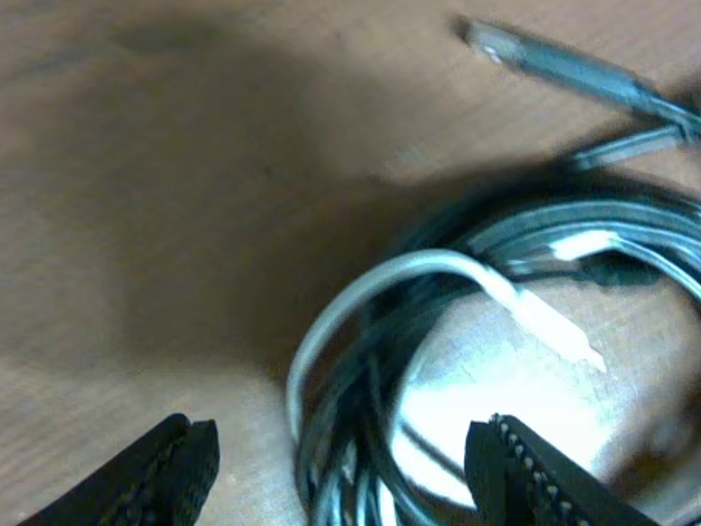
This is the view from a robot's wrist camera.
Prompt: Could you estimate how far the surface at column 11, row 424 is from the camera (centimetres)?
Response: 13 cm, roughly.

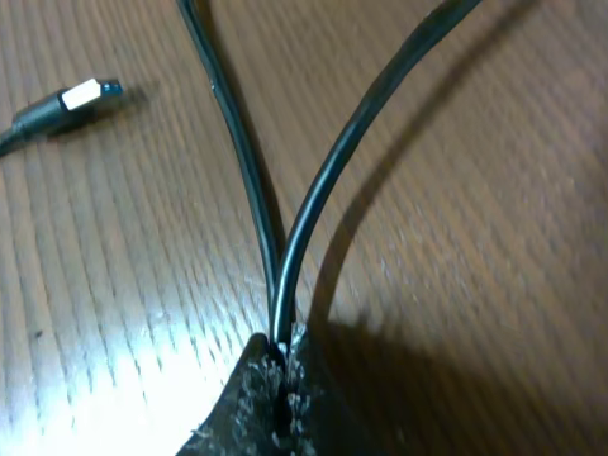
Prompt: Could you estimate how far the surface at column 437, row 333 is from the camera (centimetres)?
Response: 9 cm, roughly.

